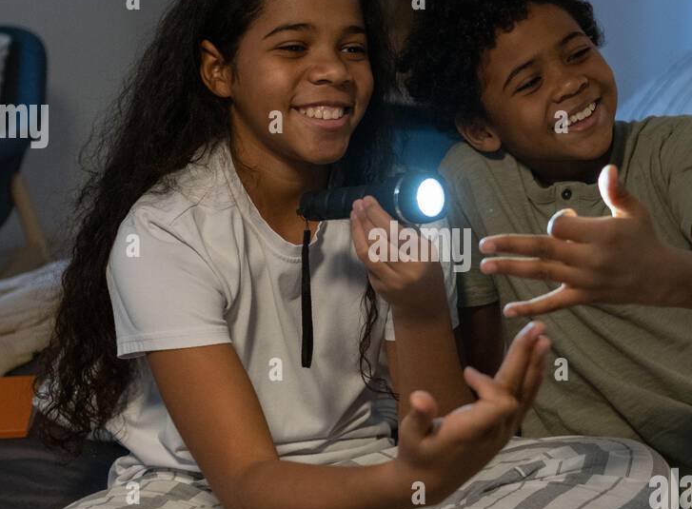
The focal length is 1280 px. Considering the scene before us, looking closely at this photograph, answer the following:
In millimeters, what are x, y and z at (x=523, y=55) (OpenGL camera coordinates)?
(190, 214, -1380)

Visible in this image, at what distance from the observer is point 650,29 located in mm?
3293

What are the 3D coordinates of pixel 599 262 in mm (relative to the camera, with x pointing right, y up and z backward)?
(202, -6, -1014)

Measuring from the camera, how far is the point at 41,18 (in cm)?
402

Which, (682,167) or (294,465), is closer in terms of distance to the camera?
(294,465)

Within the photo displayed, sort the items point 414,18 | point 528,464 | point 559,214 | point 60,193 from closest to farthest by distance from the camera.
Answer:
point 559,214 → point 528,464 → point 414,18 → point 60,193

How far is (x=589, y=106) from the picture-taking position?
135cm

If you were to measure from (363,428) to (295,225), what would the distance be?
229 millimetres

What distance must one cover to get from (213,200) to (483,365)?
37 cm

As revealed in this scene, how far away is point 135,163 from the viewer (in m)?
1.37

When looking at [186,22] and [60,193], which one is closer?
[186,22]

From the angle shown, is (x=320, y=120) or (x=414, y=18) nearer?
(x=320, y=120)

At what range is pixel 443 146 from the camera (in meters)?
2.11

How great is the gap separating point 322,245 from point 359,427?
20cm

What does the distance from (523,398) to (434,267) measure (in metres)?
0.28

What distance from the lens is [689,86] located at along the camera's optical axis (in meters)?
2.68

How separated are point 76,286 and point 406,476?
59 cm

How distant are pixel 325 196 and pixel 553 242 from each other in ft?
1.00

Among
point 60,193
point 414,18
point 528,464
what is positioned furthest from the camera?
point 60,193

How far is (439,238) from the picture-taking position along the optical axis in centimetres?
128

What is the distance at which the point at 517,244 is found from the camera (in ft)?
3.27

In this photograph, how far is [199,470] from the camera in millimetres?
1315

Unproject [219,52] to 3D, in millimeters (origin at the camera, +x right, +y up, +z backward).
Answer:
(-131, 210, -1352)
